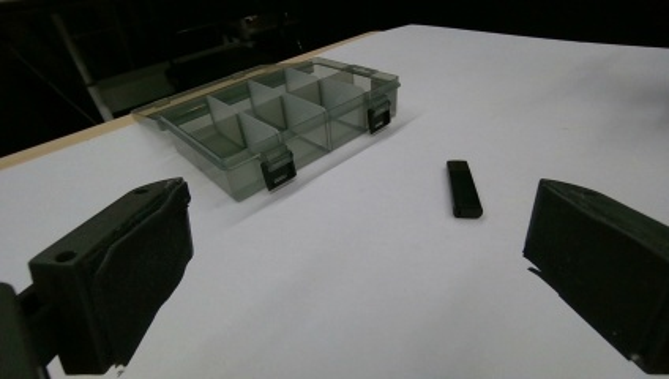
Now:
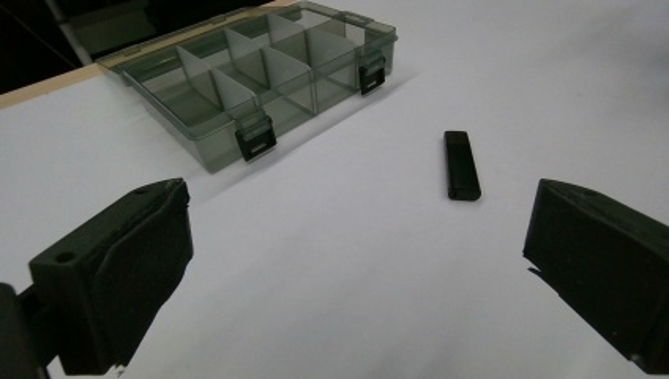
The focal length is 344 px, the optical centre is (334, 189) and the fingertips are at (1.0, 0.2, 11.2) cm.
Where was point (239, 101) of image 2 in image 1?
[263, 138]
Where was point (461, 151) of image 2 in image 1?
[462, 176]
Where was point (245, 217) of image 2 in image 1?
[269, 237]
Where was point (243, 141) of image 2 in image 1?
[267, 172]
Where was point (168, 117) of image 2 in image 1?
[201, 153]
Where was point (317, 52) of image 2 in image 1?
[330, 98]
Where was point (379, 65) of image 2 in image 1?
[385, 108]
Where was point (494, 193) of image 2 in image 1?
[495, 211]
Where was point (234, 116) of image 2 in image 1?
[259, 150]
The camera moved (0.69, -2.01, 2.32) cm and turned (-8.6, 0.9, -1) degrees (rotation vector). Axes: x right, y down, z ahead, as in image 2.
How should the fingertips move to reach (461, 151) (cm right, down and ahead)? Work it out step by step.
In image 1: (462, 176)
Lens distortion: small
With the camera's turn undone = (462, 176) rotated by (8.6, -0.9, 1) degrees = (459, 126)
Parallax in y = 126 - 151 = -25 px
Pixels from centre = 126 - 189 = -63 px
Depth = (focal length * move down - pixels from centre * move ahead) / parallax = (344 * (-2.01) - (-63) * 2.32) / (-25) = (-691.44 - (-146.16)) / (-25) = -545.28 / (-25) = 21.8 cm
Right of the camera = (x - centre x) * depth / focal length = (461 - 334) * 21.8 / 344 = 8.0 cm
Down from the camera = (y - centre y) * depth / focal length = (151 - 189) * 21.8 / 344 = -2.4 cm
From the fingertips = (right, down, depth) - fingertips = (8.0, -2.4, 21.8) - (1.0, 0.2, 11.2) = (7.0, -2.6, 10.6) cm
Would closing now pinch that exact spot? no
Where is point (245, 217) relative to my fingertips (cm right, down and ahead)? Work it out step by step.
In image 1: (269, 237)
Lens distortion: small
With the camera's turn undone = (269, 237) rotated by (8.6, -0.9, 1) degrees = (264, 184)
Parallax in y = 184 - 217 = -33 px
Pixels from centre = 184 - 189 = -5 px
Depth = (focal length * move down - pixels from centre * move ahead) / parallax = (344 * (-2.01) - (-5) * 2.32) / (-33) = (-691.44 - (-11.6)) / (-33) = -679.84 / (-33) = 20.6 cm
Right of the camera = (x - centre x) * depth / focal length = (245 - 334) * 20.6 / 344 = -5.3 cm
Down from the camera = (y - centre y) * depth / focal length = (217 - 189) * 20.6 / 344 = 1.7 cm
From the fingertips = (right, down, depth) - fingertips = (-5.3, 1.7, 20.6) - (1.0, 0.2, 11.2) = (-6.3, 1.5, 9.4) cm
Would closing now pinch that exact spot? no
